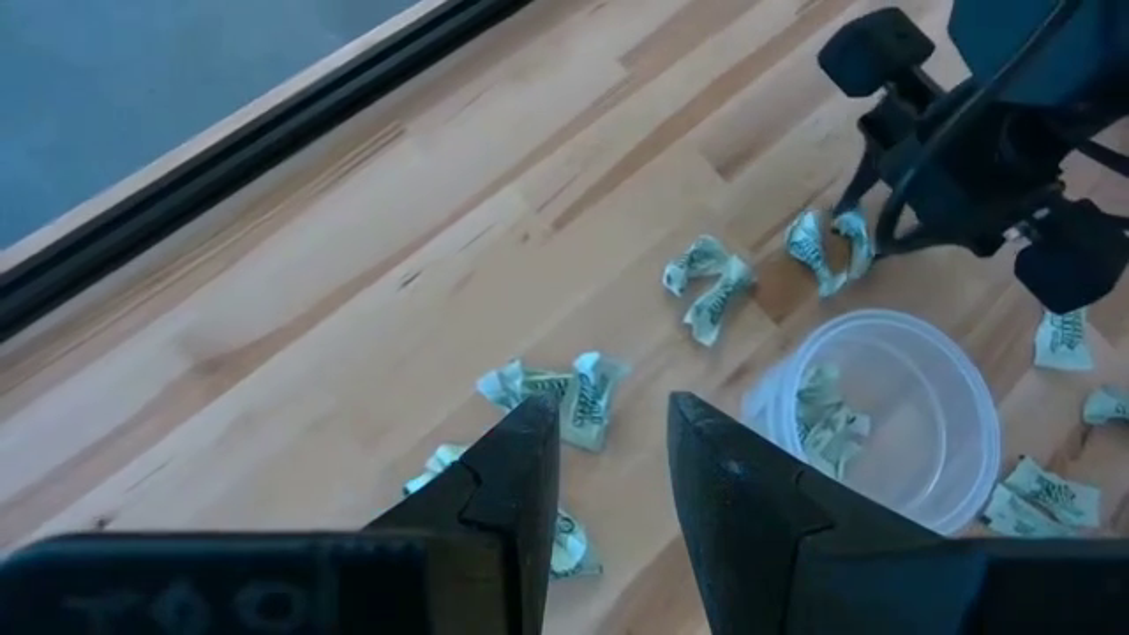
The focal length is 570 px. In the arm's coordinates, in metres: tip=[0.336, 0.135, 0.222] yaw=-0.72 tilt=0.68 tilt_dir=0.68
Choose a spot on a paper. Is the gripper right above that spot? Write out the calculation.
Paper: pixel (1061, 337)
Where the gripper would land: (535, 481)
Gap right in the picture ≈ 0.345 m
Gap up in the picture ≈ 0.091 m
Picture right, in the arm's axes = (cos(yaw), sin(yaw)) = (cos(-0.72), sin(-0.72)) = (0.752, -0.659)
Picture up, in the arm's axes = (-sin(yaw), cos(yaw)) = (0.659, 0.752)
Move = gap right · picture right + gap up · picture up = 0.345 · (0.752, -0.659) + 0.091 · (0.659, 0.752) = (0.319, -0.159) m
New position = tip + move = (0.336, 0.135) + (0.319, -0.159) = (0.655, -0.024) m
Distance to move = √(0.319² + (-0.159)²) = 0.356 m
Lined up (within 0.02 m)? 0.356 ≥ 0.02, so no
